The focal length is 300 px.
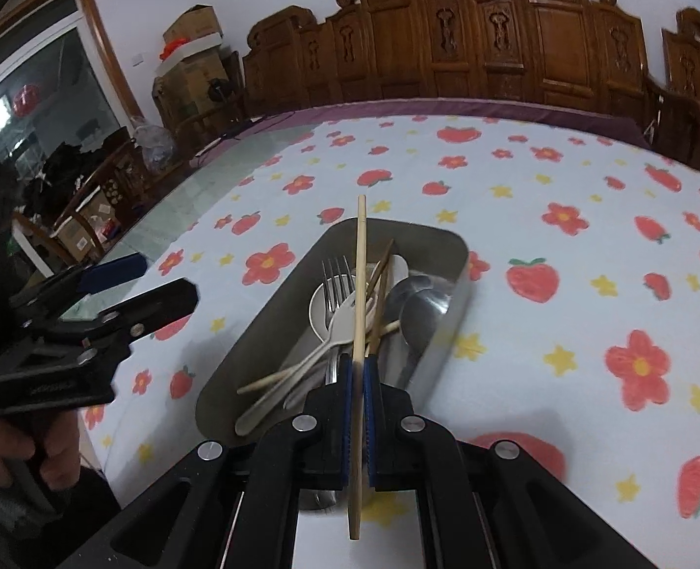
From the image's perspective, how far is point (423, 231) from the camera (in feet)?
0.748

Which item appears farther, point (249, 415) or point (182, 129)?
point (182, 129)

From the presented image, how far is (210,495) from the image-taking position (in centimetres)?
5.0

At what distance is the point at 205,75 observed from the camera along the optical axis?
140.6cm

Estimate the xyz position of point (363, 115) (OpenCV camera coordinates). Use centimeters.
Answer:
(4.9, -65.2, 103.2)

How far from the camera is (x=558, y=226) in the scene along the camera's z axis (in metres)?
0.257

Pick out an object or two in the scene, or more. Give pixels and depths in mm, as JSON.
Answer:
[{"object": "pale wooden chopstick", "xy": [360, 273], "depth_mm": 159}, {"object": "white spoon", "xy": [342, 324], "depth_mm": 207}, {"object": "fork", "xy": [337, 278], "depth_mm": 242}, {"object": "steel tray", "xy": [438, 239], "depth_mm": 223}]

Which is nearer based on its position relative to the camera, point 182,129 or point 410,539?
point 410,539

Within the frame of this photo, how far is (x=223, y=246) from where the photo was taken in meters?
0.403

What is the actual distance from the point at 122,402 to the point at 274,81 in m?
1.787

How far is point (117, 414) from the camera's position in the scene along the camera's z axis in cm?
24.7

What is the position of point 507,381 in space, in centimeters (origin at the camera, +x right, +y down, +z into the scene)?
(10.8, 6.6, 17.9)

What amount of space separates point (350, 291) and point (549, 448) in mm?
186

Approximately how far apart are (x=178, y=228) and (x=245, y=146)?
1.318 feet

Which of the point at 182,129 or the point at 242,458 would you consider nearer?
the point at 242,458

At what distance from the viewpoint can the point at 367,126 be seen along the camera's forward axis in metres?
0.590

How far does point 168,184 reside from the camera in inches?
57.90

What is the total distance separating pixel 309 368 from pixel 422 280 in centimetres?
10.8
